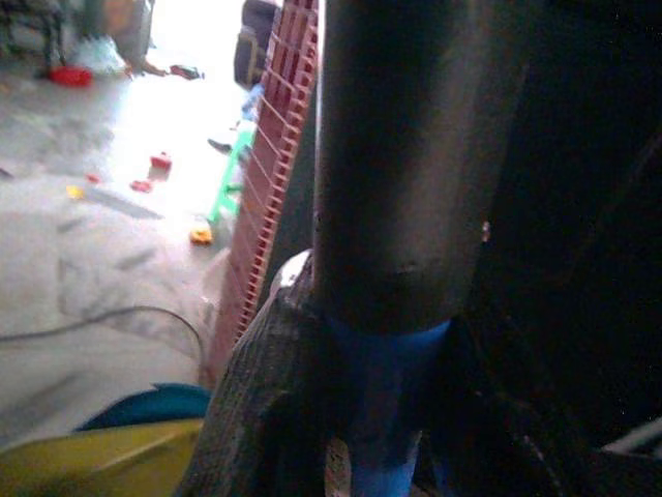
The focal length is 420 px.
the blue dustpan handle @ 383,405 range from camera: 69 mm
farther from camera (point 44,401 vs point 444,388): point 44,401
d(point 39,333, the blue dustpan handle @ 383,405): 1199 mm
camera-nearest of point 363,243 and point 253,221: point 363,243
distance between point 253,221 and point 348,407: 736 mm
point 248,227 camera distance: 805 mm
lens-to-point 39,333 distance: 1007 mm
camera depth of point 348,407: 68 mm
